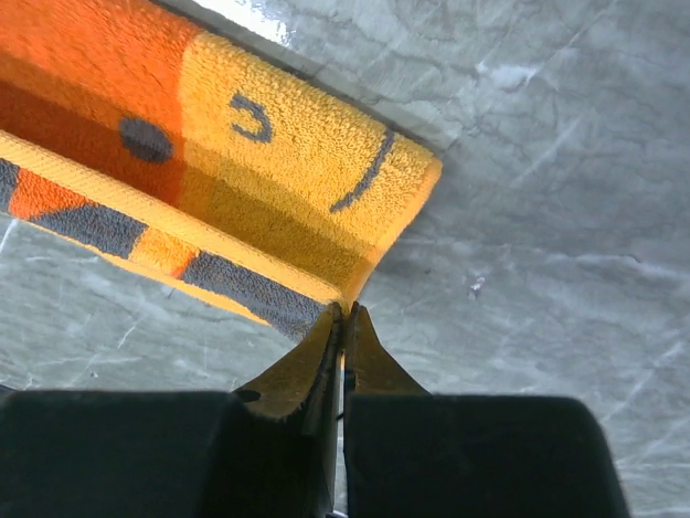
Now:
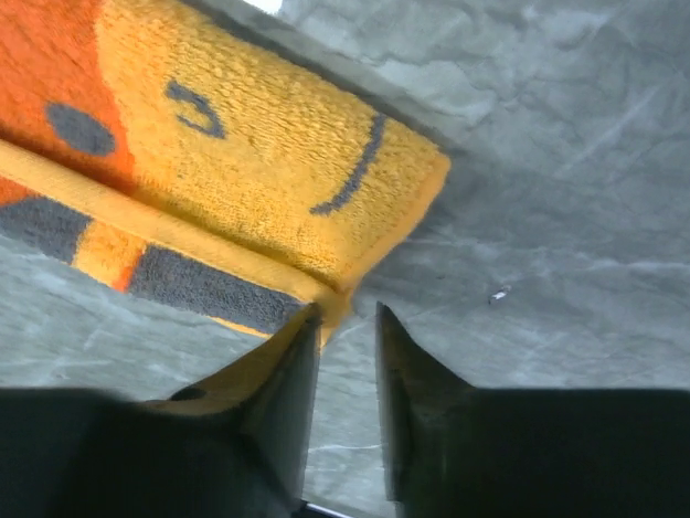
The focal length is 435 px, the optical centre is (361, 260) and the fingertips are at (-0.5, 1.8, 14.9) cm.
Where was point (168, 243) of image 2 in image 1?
[218, 251]
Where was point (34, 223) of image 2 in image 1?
[94, 227]
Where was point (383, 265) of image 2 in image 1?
[381, 262]
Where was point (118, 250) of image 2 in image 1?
[172, 252]
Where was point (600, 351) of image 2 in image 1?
[563, 335]
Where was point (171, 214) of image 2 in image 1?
[212, 224]
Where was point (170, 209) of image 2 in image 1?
[211, 213]
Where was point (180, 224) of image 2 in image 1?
[222, 234]
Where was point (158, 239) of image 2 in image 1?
[209, 247]
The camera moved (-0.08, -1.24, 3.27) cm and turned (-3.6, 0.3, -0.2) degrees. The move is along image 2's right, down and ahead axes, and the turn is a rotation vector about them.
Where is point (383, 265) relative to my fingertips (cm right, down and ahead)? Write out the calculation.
In image 1: (381, 262)
Lens distortion: small
With the camera's turn undone = (381, 262) rotated by (3.6, -0.3, 0.2) degrees = (379, 235)
Disparity in y = 235 - 265 = -30 px
Pixels from centre = 235 - 260 = -25 px
Depth = (focal length * move down - pixels from centre * move ahead) / disparity = (435 * (-1.24) - (-25) * 3.27) / (-30) = (-539.4 - (-81.75)) / (-30) = -457.65 / (-30) = 15.3 cm
Right of the camera = (x - centre x) * depth / focal length = (383 - 361) * 15.3 / 435 = 0.8 cm
Down from the camera = (y - centre y) * depth / focal length = (265 - 260) * 15.3 / 435 = 0.2 cm
Offset = (right, down, depth) - fingertips = (0.8, 0.2, 15.3) - (-0.5, 1.8, 14.9) = (1.3, -1.6, 0.4) cm
Between the fingers? maybe
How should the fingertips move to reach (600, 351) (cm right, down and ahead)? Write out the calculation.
In image 1: (563, 335)
Lens distortion: small
With the camera's turn undone = (563, 335) rotated by (3.6, -0.3, 0.2) degrees = (558, 308)
Disparity in y = 308 - 351 = -43 px
Pixels from centre = 308 - 260 = 48 px
Depth = (focal length * move down - pixels from centre * move ahead) / disparity = (435 * (-1.24) - 48 * 3.27) / (-43) = (-539.4 - 156.96) / (-43) = -696.36 / (-43) = 16.2 cm
Right of the camera = (x - centre x) * depth / focal length = (600 - 361) * 16.2 / 435 = 8.9 cm
Down from the camera = (y - centre y) * depth / focal length = (351 - 260) * 16.2 / 435 = 3.4 cm
Offset = (right, down, depth) - fingertips = (8.9, 3.4, 16.2) - (-0.5, 1.8, 14.9) = (9.4, 1.6, 1.3) cm
Between the fingers? no
